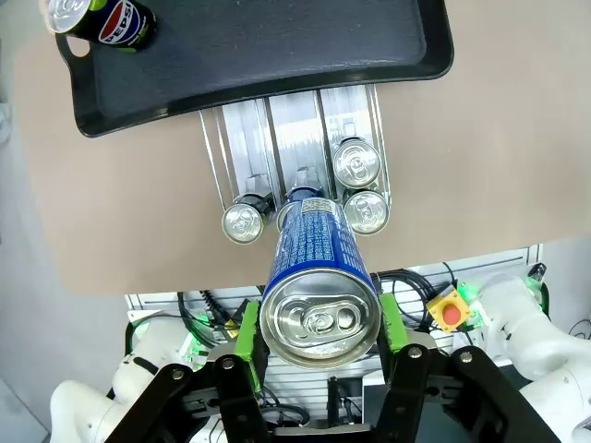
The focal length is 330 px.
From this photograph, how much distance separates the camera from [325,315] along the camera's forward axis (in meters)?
0.124

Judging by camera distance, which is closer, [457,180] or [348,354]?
[348,354]

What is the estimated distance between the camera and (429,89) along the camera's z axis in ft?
1.440

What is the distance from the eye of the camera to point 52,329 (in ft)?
6.444

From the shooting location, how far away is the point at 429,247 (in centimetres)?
51.1

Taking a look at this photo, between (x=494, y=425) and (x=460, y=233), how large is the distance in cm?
48.0

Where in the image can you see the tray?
(278, 47)

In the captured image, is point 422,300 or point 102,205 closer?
point 102,205

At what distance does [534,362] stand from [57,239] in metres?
0.969

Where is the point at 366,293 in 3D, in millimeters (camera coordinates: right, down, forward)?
(27, 26, 125)

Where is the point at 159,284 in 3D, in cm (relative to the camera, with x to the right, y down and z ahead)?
(-25.8, 11.2, 59.8)

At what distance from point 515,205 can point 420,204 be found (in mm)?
173

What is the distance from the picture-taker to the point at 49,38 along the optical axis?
469mm

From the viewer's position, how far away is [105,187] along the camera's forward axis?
1.802 feet

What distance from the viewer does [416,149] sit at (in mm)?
468

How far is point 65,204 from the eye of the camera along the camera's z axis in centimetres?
57.4

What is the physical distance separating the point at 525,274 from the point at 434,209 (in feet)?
1.222

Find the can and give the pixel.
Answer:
(319,278)

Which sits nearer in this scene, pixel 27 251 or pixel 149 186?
pixel 149 186
